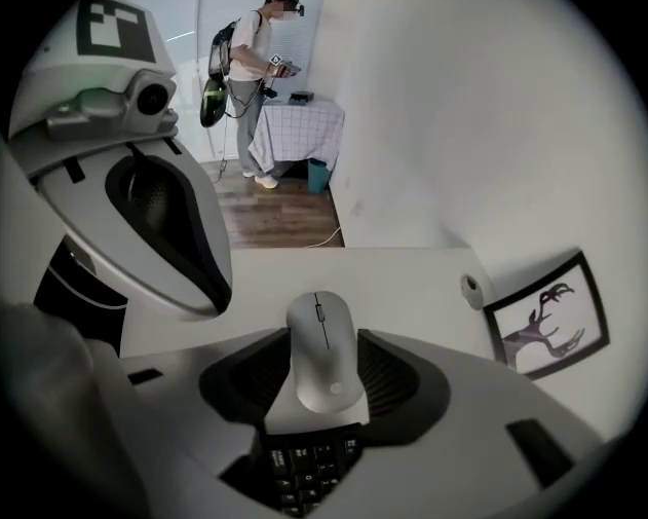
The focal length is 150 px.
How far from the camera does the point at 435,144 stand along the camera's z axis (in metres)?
0.308

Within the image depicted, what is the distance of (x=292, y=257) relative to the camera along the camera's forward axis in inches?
7.14

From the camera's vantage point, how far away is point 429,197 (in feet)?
1.225

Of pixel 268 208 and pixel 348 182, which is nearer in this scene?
pixel 348 182

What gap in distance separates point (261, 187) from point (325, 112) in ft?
2.738

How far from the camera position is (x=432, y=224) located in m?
0.376

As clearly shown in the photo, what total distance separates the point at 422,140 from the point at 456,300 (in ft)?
1.506

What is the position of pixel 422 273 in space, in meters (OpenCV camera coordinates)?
(0.144, 0.022, 0.204)

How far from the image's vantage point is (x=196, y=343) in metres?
0.116

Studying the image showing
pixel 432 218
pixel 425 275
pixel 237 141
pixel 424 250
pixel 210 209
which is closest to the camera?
pixel 210 209

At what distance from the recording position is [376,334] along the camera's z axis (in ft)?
0.292

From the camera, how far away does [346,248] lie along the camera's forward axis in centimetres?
20.3

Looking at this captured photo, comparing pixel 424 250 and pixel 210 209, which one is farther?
pixel 424 250

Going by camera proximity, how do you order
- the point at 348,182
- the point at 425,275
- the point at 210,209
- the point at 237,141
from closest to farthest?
the point at 210,209 → the point at 425,275 → the point at 348,182 → the point at 237,141

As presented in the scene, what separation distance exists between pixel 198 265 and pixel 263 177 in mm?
1482

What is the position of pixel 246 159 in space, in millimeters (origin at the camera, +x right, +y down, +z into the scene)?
(-687, -884, 1151)

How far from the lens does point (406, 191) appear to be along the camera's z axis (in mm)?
466

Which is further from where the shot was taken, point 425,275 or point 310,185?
point 310,185

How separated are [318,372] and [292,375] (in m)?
0.025

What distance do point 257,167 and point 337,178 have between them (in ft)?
2.325

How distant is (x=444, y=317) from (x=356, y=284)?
0.135m

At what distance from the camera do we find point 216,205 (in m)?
0.078

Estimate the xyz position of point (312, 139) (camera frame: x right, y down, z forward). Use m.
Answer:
(-0.091, -0.959, 1.047)
